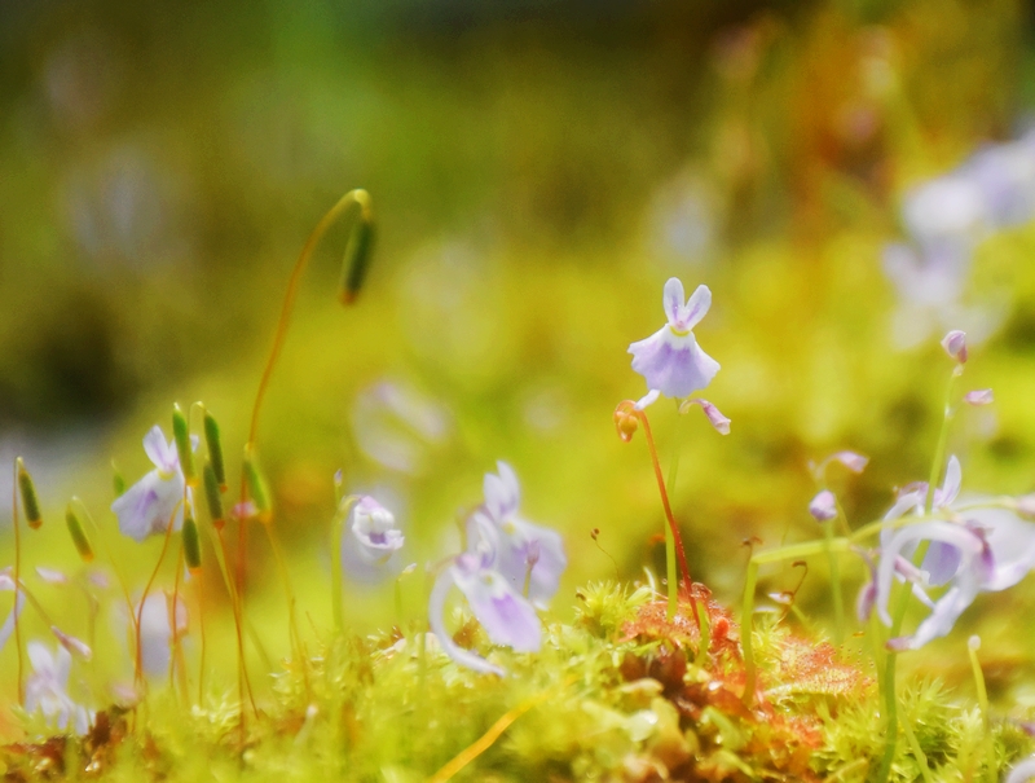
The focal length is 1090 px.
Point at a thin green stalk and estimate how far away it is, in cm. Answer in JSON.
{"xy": [668, 529], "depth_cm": 4.7}
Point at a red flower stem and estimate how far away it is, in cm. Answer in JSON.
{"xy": [145, 597], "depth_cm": 4.7}
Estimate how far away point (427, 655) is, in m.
0.047
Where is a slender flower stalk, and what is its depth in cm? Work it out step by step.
Pixel: (282, 325)
Opposite edges: (243, 733), (348, 193)
Size in pixels = √((348 - 243)² + (733 - 193)²) = 550 px
Actual size ≈ 2.5 cm
Distance from the camera = focal length · actual size / size in pixels = 1090 · 2.5 / 550 = 5.0 cm
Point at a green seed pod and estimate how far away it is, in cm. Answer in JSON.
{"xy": [357, 256], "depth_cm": 4.9}
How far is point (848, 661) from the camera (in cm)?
4.8
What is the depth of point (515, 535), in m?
0.044
